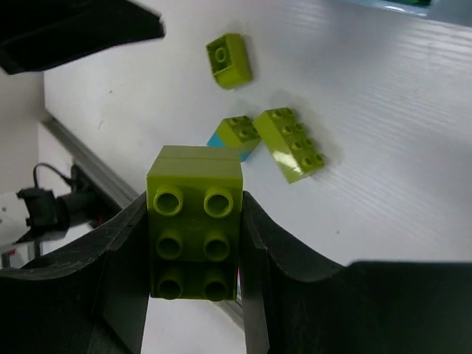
If the true camera distance of the lime green brick at (196, 185) were mistakenly recorded as the distance of the lime green lego at (298, 159), would the recorded value for the lime green lego at (298, 159) be too low or too high?
Too low.
If a strip of tape covers one side edge of the picture far enough to hide the lime green brick at (196, 185) but not the lime green lego at (298, 159), which edge is it on: left or right?
Left.
If I'm facing the camera, should I look to my right or left of the lime green brick at (196, 185) to find the lime green lego at (298, 159)?
Left.
If the camera moved only as far as the lime green lego at (298, 159) is away, would it still fall short of the lime green brick at (196, 185)?
No.
